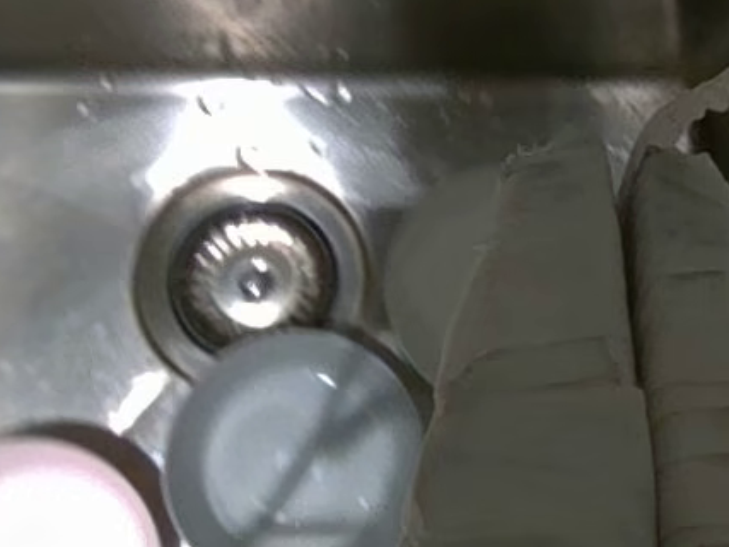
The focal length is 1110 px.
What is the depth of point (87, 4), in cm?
48.4
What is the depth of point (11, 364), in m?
0.540
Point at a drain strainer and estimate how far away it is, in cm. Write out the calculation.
Position in the image: (253, 253)
Edge pixels: (135, 297), (353, 226)
Size in pixels = sqrt((353 - 135)^2 + (297 - 226)^2) = 229 px
True size ≈ 11.5 cm
Depth = focal length * true size / size in pixels = 1110 * 11.5 / 229 = 55.7 cm
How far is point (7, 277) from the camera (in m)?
0.546
